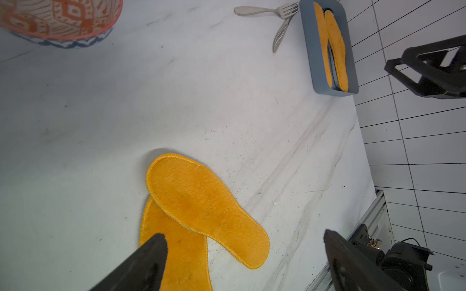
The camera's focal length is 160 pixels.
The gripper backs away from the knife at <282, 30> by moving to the left.
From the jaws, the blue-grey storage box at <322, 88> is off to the right as seen in the photo.
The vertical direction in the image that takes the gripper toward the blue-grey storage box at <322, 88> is up.
